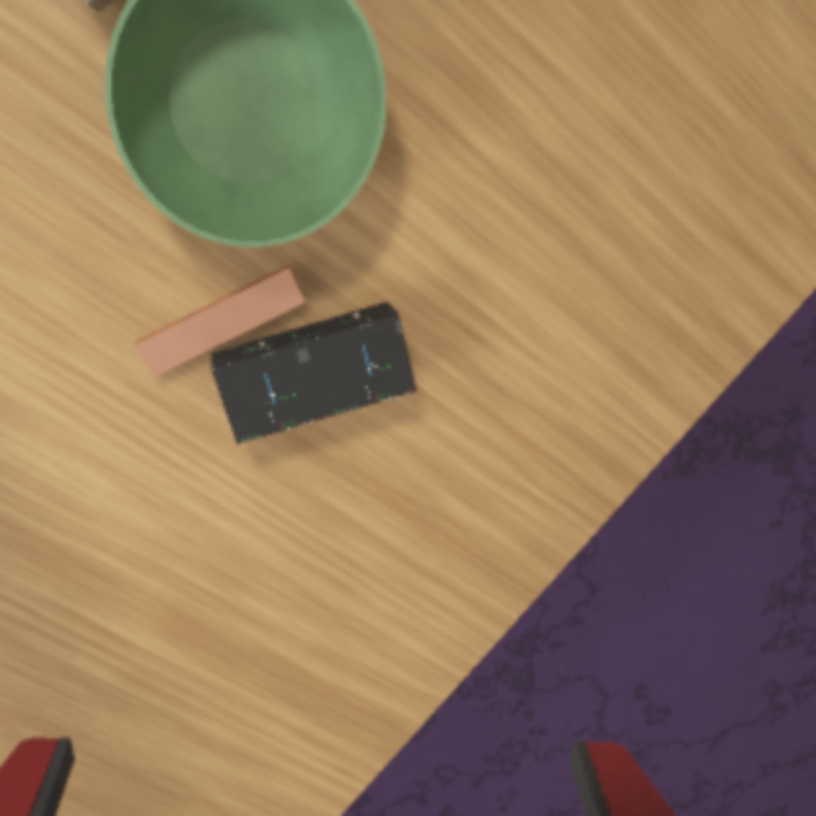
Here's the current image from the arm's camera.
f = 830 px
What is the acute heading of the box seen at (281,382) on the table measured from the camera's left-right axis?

13°.

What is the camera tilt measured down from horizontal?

68°.

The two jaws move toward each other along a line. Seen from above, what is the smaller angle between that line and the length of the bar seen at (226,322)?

26°.

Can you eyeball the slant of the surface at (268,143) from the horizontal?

0°.

